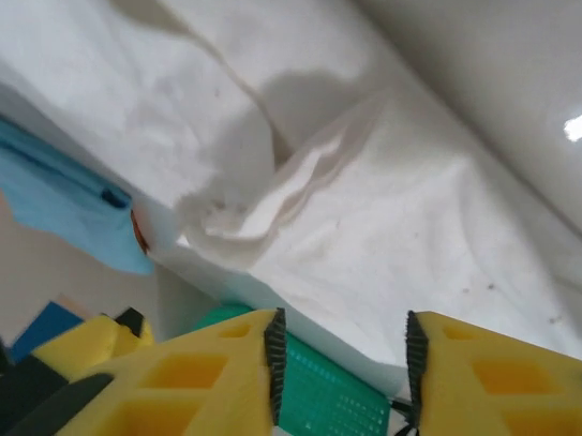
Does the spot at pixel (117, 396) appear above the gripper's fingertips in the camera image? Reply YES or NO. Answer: NO
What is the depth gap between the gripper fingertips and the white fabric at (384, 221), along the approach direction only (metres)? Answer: about 0.075 m
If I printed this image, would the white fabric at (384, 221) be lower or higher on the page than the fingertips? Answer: higher
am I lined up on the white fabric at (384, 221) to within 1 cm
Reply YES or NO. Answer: NO
